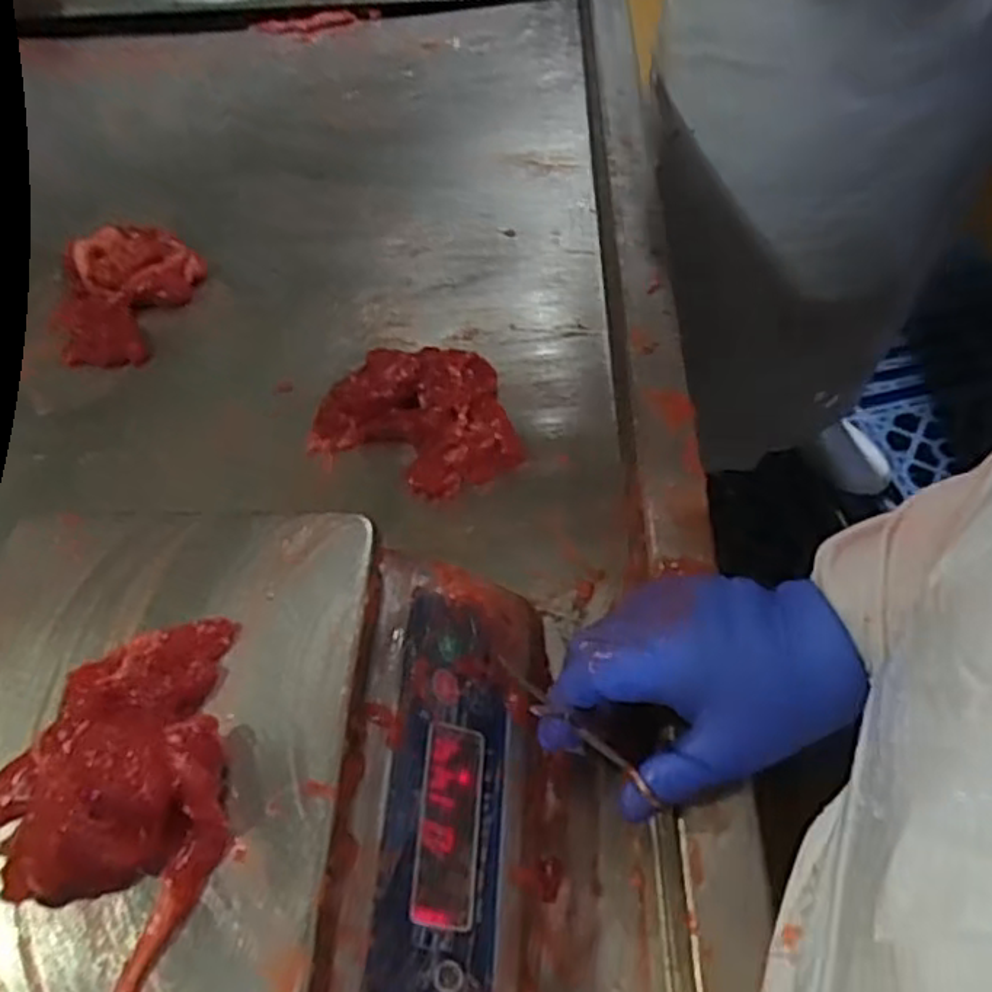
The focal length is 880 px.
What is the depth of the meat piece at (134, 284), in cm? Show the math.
Edges: (64, 274), (207, 274)
Physical size ≈ 11.5 cm
Size in the image = 207 − 64 = 143 px
Depth = focal length × physical size ÷ size in the image = 880 × 11.5 ÷ 143 = 70.8 cm
